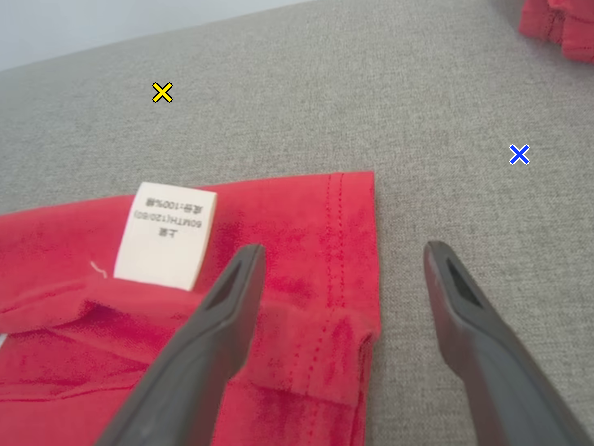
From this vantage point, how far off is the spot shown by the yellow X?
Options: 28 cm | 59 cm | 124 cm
28 cm
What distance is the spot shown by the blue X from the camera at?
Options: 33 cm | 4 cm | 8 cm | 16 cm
16 cm
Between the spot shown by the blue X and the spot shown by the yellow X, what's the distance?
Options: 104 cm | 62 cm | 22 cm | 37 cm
22 cm
